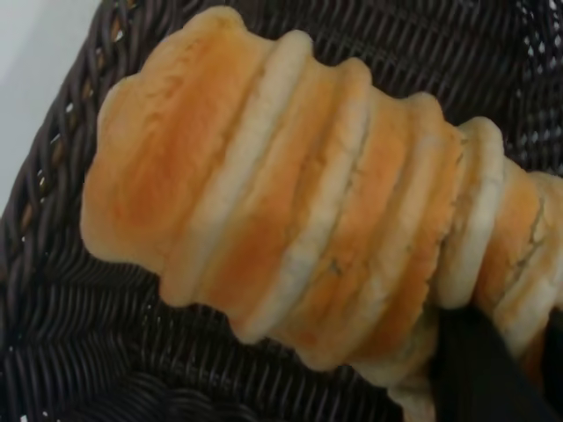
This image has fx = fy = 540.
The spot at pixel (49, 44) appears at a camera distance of 27.7 cm.
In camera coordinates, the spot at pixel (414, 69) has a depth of 28.8 cm.
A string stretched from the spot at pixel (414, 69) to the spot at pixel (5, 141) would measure 21.1 cm.
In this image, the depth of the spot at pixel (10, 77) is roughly 27.1 cm.
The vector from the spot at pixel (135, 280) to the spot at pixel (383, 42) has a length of 17.7 cm.
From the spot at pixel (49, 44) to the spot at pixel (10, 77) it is 2.6 cm.
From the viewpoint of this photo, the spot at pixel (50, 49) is 27.7 cm away.
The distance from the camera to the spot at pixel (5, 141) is 26.6 cm.
